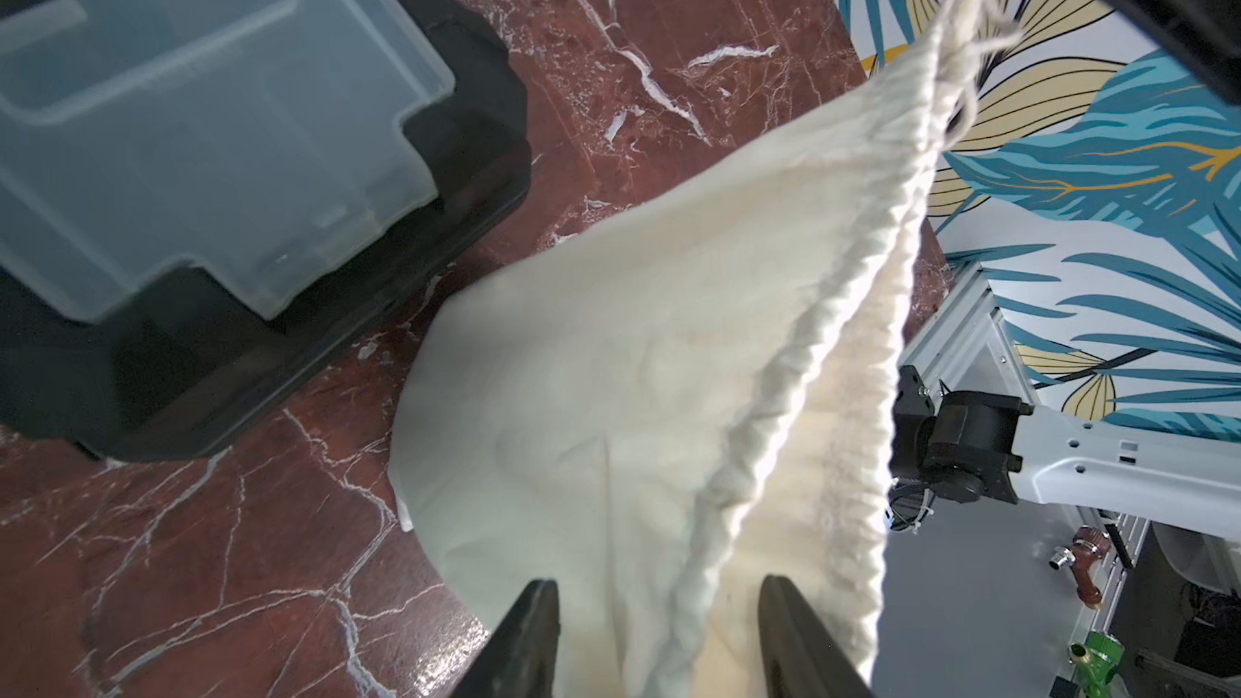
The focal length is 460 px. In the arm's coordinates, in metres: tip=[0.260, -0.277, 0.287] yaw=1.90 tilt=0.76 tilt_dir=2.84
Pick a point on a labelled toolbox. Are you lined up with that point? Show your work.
Labelled toolbox: at (262, 107)
Going straight down, the gripper lands at: (658, 596)
Offset right in the image: about -0.091 m
Offset up in the image: about 0.123 m
Image right, in the arm's axes = (cos(yaw), sin(yaw)) = (cos(1.90), sin(1.90)) = (-0.323, 0.946)
Image up, in the arm's axes = (-sin(yaw), cos(yaw)) = (-0.946, -0.323)
Move = offset right * image right + offset up * image up = -0.091 * (-0.323, 0.946) + 0.123 * (-0.946, -0.323) = (-0.087, -0.126) m
New position = tip + move = (0.260, -0.277) + (-0.087, -0.126) = (0.173, -0.403) m
Length of the move = sqrt((-0.087)^2 + (-0.126)^2) = 0.153 m
Lined up (within 0.02 m)? 0.153 >= 0.02, so no
